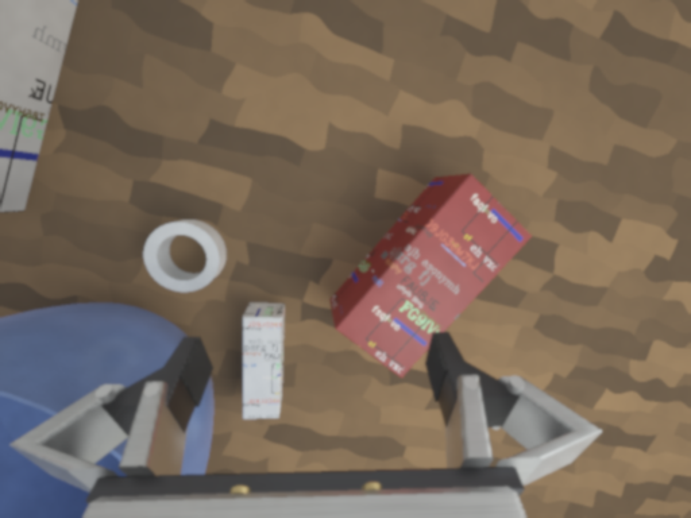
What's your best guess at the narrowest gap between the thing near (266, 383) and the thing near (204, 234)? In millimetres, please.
32 mm
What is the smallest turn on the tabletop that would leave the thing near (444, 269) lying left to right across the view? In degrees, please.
49°
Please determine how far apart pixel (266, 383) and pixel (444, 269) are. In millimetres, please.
149 mm
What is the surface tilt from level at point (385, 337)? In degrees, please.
0°
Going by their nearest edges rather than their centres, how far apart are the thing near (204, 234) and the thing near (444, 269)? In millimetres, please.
84 mm
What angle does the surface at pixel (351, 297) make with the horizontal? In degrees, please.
90°
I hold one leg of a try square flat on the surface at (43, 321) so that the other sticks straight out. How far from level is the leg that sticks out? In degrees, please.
6°
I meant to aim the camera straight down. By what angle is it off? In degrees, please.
14°
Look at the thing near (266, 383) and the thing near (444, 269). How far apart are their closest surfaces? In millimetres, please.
35 mm
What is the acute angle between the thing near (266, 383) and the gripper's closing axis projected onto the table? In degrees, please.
85°
